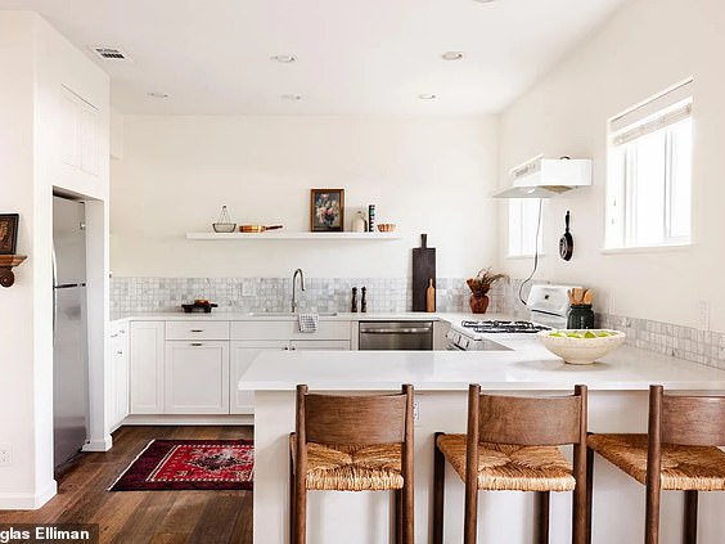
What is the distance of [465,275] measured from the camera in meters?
6.08

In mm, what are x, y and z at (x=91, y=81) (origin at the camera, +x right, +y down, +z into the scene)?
(-1838, -1292, 4329)

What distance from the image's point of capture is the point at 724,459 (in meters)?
2.20

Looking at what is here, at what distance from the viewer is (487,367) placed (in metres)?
2.79

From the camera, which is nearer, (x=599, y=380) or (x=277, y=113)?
(x=599, y=380)

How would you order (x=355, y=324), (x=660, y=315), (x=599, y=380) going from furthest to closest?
(x=355, y=324), (x=660, y=315), (x=599, y=380)

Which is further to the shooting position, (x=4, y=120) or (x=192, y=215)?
(x=192, y=215)

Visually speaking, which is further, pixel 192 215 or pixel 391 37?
pixel 192 215

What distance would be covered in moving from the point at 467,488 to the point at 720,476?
809mm

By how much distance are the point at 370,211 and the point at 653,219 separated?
2.87m

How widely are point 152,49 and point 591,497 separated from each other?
11.8 feet

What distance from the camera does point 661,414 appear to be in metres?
2.03

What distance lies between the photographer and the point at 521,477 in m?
2.12

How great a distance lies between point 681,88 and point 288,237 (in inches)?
141

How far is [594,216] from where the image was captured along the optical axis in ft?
12.6

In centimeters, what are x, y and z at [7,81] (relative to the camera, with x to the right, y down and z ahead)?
(-195, -104, 349)

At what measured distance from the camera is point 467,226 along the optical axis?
608 cm

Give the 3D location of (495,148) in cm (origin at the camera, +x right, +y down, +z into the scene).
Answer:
(125, -116, 603)

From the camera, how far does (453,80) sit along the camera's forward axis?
15.7ft

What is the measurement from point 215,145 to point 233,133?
8.1 inches

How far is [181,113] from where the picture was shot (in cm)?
583

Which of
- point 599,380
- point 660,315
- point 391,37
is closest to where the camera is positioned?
point 599,380

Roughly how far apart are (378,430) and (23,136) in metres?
2.68
